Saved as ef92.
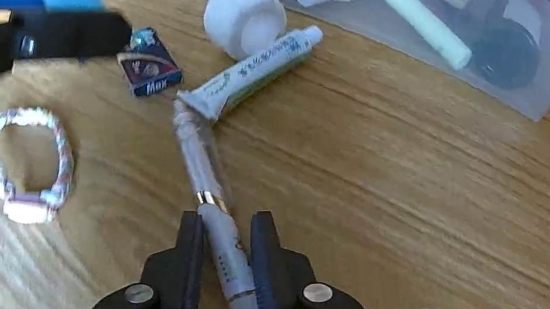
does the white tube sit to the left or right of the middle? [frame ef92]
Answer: Right.
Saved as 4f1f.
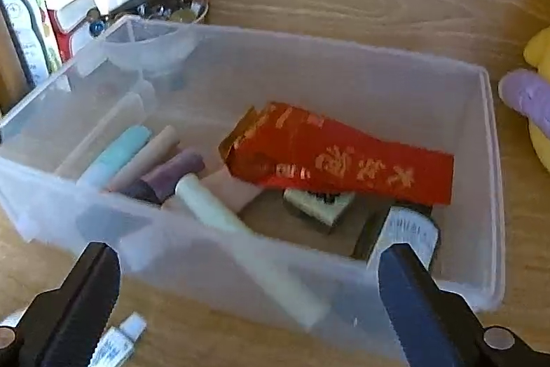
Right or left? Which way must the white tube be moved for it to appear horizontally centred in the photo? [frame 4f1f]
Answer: Right.
